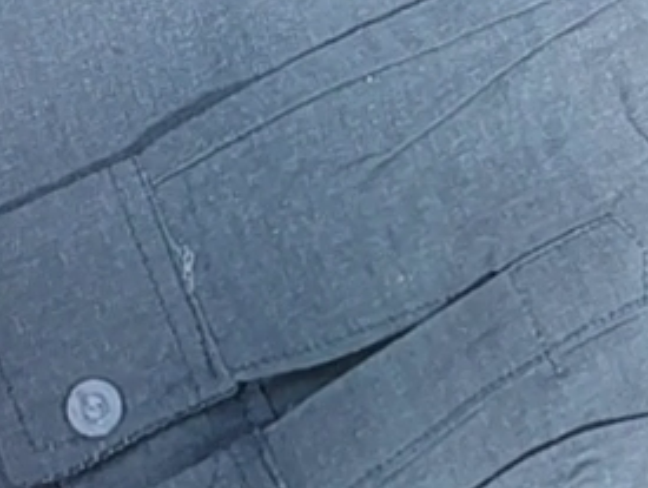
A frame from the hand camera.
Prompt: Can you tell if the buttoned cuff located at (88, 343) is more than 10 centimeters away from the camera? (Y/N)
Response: Y.

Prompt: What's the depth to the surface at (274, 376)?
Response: Approx. 16.9 centimeters.

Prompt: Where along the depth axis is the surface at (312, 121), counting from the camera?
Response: Approx. 18.1 centimeters.

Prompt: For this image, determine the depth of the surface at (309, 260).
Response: Approx. 17.7 centimeters.

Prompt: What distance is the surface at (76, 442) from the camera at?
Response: Approx. 16.1 centimeters.

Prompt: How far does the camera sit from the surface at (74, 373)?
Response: Approx. 16.6 centimeters.

